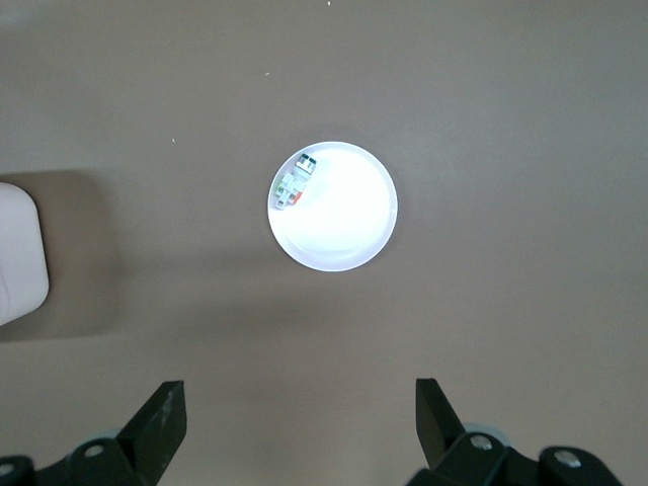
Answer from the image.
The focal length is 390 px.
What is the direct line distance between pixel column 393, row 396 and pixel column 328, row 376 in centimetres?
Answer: They're about 10.5 centimeters apart.
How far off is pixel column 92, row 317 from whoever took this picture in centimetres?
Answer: Pixel column 92, row 317 sits about 60.6 centimeters away.
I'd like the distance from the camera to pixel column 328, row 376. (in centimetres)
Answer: The depth is 60.5 centimeters.
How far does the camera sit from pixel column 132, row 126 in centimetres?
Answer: It's about 56.9 centimeters away.
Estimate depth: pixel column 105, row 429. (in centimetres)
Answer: I'd say 62.7 centimeters.
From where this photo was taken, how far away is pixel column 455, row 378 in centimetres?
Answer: Pixel column 455, row 378 sits about 59.9 centimeters away.
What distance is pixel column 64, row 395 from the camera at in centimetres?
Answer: Approximately 62.3 centimeters.
